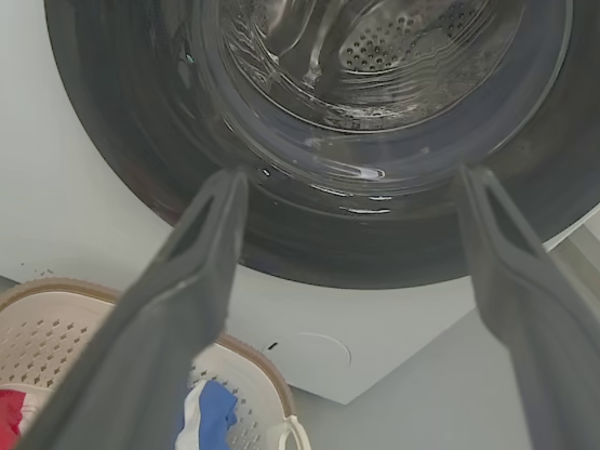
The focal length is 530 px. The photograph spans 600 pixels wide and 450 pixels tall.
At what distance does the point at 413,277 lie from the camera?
0.533 metres

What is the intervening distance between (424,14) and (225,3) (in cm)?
17.2

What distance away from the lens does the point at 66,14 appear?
391mm

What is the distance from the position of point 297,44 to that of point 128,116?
158mm

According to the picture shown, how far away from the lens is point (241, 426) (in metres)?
0.605

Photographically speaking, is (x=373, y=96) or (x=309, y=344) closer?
(x=373, y=96)

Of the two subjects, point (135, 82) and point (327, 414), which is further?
point (327, 414)

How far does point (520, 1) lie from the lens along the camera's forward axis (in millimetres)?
401

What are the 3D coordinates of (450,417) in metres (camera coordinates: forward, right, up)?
(0.942, 0.261, -0.331)

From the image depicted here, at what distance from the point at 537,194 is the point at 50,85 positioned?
44.2cm

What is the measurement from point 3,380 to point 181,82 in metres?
0.332

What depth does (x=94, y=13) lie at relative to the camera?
0.392m

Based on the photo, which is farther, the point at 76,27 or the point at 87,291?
the point at 87,291

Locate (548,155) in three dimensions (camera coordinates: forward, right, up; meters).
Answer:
(0.451, 0.224, 0.061)

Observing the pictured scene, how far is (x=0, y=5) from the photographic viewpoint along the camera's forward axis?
0.423m

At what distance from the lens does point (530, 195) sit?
0.473 metres

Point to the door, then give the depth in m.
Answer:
[140,130], 0.461 m

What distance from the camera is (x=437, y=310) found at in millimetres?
644
